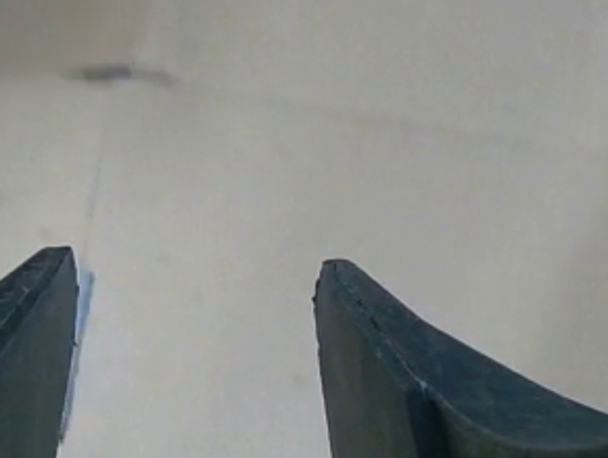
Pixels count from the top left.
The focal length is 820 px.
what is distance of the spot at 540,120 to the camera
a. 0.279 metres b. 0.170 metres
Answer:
a
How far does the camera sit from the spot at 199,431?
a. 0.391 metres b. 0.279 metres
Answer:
b
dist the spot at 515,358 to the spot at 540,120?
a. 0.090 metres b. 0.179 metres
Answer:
a
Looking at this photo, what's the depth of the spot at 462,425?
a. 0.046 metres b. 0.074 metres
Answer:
b
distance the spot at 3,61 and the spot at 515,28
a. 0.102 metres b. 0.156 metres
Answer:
b
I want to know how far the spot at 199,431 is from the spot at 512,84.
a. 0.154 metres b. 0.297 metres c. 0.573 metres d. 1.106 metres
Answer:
a
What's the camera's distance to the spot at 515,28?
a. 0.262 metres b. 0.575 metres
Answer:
a
